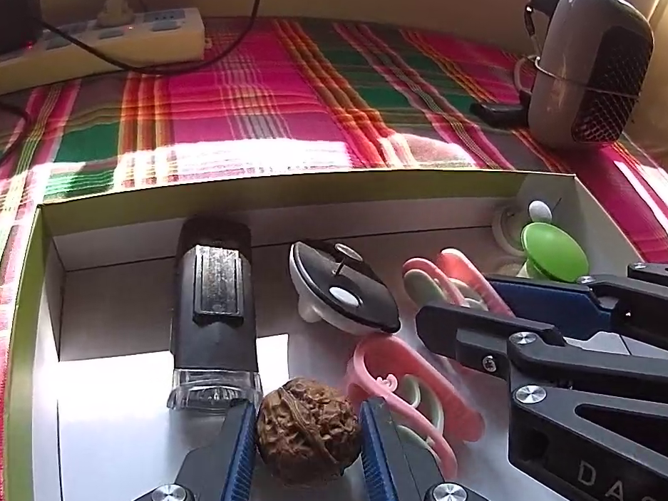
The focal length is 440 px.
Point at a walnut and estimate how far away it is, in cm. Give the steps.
Pixel: (307, 425)
Edge pixels: (309, 379), (309, 484)
Apparent span = 484 - 379 = 105 px
Actual span ≈ 2.8 cm
Depth = focal length * actual span / apparent span = 440 * 2.8 / 105 = 11.7 cm
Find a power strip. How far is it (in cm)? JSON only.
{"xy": [169, 35], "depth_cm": 26.6}
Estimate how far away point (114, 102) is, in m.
0.238
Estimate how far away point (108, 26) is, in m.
0.270
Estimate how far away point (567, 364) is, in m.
0.091
